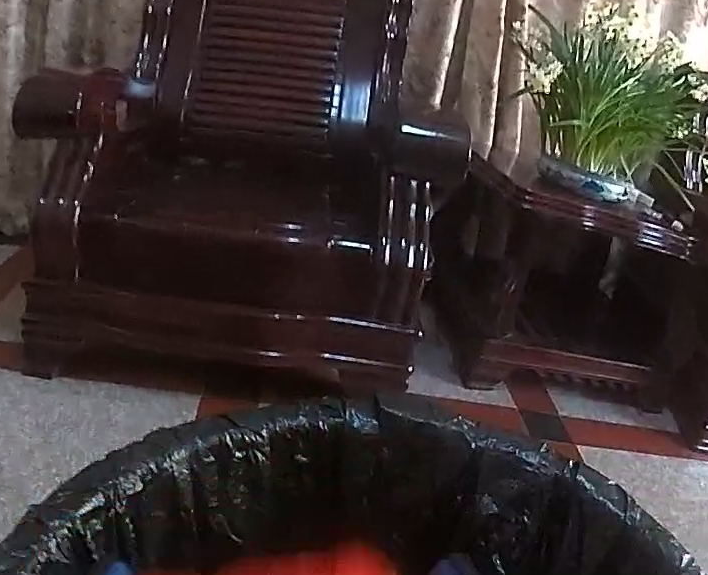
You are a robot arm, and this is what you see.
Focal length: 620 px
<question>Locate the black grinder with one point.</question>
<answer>I don't see the black grinder anywhere in the frame.</answer>
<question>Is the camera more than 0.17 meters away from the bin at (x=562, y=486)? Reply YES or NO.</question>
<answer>YES</answer>
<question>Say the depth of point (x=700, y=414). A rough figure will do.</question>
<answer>The depth is 1.4 meters.</answer>
